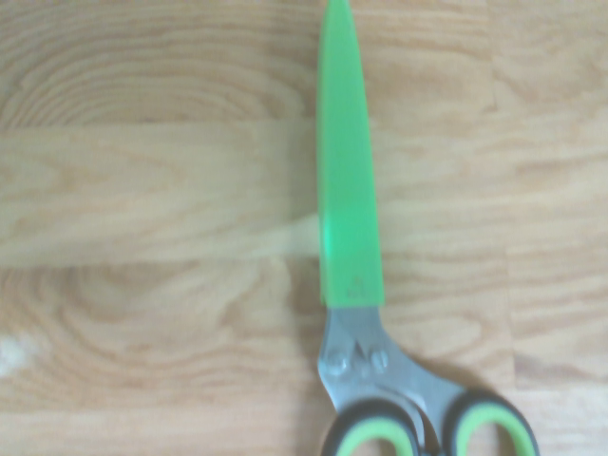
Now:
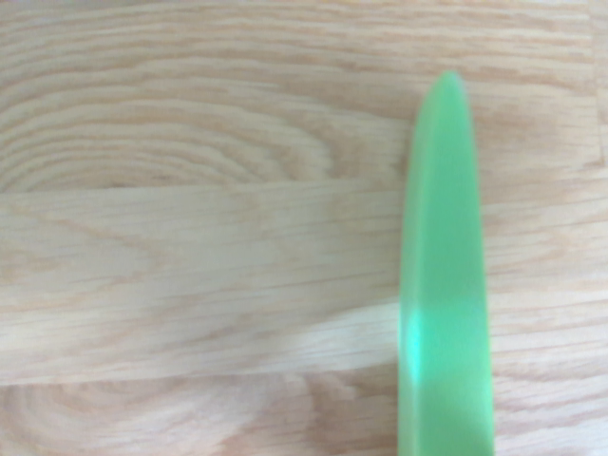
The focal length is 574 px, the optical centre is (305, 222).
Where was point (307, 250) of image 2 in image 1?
[286, 170]
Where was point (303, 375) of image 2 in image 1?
[284, 260]
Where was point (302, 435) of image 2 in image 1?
[283, 302]
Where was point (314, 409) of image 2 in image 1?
[291, 282]
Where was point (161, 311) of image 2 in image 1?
[181, 212]
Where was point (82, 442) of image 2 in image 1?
[125, 304]
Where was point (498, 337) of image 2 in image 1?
[420, 232]
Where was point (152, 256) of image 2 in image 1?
[175, 173]
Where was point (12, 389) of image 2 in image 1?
[72, 269]
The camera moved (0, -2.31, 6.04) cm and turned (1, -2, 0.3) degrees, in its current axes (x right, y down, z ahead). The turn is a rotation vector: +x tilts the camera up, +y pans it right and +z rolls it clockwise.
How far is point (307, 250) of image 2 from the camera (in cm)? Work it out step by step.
In image 1: (286, 170)
Lens distortion: small
With the camera's turn undone = (286, 170) rotated by (-1, 2, -0.3) degrees = (306, 180)
Shift in y = 180 - 250 = -70 px
Pixels from centre = 180 - 222 = -42 px
Depth = (focal length · move down - pixels from centre · move ahead) / shift = (574 · (-2.31) - (-42) · 6.04) / (-70) = (-1325.94 - (-253.68)) / (-70) = -1072.26 / (-70) = 15.3 cm
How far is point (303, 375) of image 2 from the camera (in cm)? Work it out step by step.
In image 1: (284, 260)
Lens distortion: small
With the camera's turn undone = (284, 260) rotated by (-1, 2, -0.3) degrees = (304, 270)
Shift in y = 270 - 375 = -105 px
Pixels from centre = 270 - 222 = 48 px
Depth = (focal length · move down - pixels from centre · move ahead) / shift = (574 · (-2.31) - 48 · 6.04) / (-105) = (-1325.94 - 289.92) / (-105) = -1615.86 / (-105) = 15.4 cm
